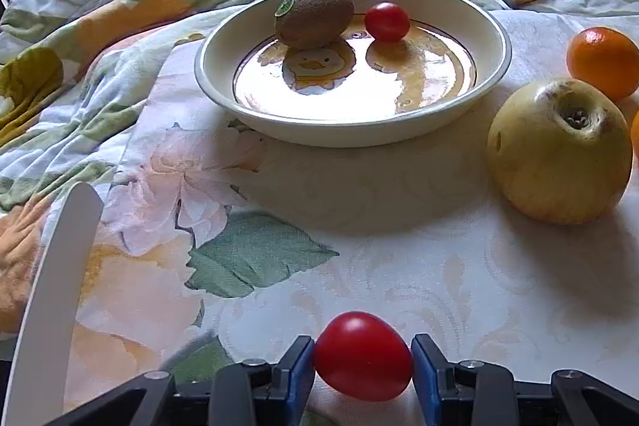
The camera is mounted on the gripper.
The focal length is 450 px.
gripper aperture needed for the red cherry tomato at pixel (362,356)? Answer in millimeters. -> 32 mm.
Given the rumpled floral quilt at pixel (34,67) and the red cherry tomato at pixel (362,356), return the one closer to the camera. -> The red cherry tomato.
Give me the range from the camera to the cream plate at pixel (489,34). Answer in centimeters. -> 25.4 cm.
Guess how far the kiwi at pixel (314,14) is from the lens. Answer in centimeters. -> 26.1 cm.
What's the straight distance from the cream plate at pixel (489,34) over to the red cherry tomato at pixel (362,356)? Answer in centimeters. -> 22.3 cm.
